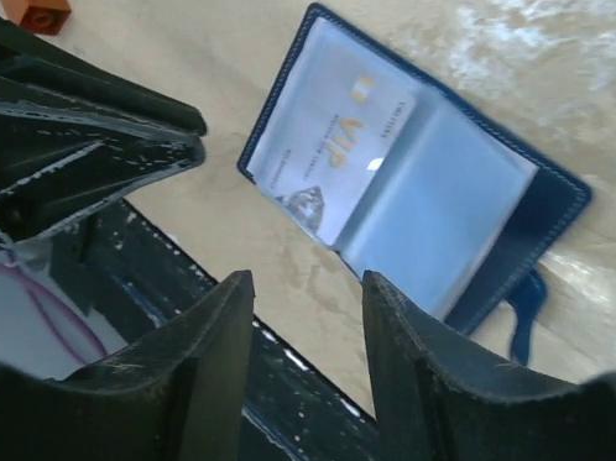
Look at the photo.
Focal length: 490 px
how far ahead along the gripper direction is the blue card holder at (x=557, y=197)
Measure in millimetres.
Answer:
50 mm
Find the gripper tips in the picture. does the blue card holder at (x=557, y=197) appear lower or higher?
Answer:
higher
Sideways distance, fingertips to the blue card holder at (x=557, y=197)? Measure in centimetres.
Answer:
9.9 cm to the right
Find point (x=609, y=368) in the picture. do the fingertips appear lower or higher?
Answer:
higher
